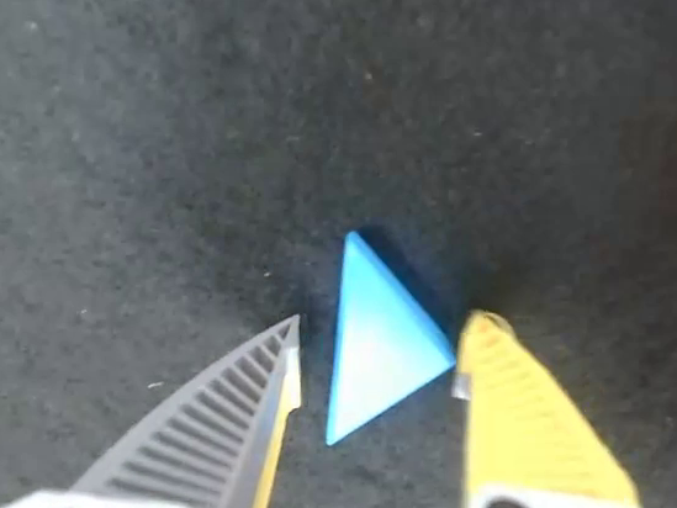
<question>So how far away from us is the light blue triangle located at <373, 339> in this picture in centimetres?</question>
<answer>Maybe 11.5 centimeters.</answer>
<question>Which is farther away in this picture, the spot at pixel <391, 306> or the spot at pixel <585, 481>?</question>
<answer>The spot at pixel <391, 306> is the more distant one.</answer>
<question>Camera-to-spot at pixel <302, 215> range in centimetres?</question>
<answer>That's 10.8 centimeters.</answer>
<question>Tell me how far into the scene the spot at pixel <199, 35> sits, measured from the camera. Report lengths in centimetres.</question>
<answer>Close to 9.5 centimeters.</answer>
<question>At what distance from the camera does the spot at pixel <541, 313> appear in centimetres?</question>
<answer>Around 11.5 centimeters.</answer>
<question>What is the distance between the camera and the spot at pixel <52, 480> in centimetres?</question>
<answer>Somewhere near 13.8 centimeters.</answer>
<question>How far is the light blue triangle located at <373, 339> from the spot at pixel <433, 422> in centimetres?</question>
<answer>My estimate is 2.7 centimeters.</answer>
